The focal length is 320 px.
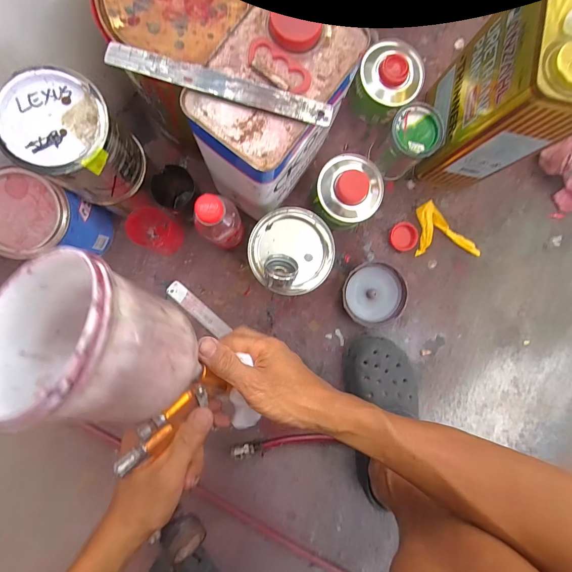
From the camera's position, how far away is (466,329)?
1.859 feet

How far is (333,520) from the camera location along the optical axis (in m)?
0.544

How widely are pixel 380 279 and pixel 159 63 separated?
0.410 m

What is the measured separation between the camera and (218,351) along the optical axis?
11.95 inches

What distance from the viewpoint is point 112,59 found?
0.913ft

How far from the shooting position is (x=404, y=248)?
0.559 meters

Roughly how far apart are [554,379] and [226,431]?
1.916 ft

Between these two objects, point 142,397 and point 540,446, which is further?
point 540,446

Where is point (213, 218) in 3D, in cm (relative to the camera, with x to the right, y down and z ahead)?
(-7.8, -7.3, 35.0)

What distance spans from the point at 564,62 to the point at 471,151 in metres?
0.123

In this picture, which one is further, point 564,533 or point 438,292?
point 438,292

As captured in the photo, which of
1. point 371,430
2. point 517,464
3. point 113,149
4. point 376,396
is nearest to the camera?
point 517,464

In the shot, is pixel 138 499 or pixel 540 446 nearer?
pixel 138 499

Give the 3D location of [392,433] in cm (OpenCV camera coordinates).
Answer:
(9.0, 12.5, 27.3)

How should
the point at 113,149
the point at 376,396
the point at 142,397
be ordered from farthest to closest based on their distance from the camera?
the point at 376,396
the point at 113,149
the point at 142,397

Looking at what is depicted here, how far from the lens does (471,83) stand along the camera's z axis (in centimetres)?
43.6

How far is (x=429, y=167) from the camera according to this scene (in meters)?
0.514

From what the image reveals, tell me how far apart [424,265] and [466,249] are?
0.264 ft

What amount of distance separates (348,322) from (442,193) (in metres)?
0.285

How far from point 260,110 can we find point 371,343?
368 mm

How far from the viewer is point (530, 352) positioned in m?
0.580

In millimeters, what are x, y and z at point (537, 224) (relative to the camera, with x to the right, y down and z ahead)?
(465, -114, 598)

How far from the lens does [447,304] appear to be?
1.858ft
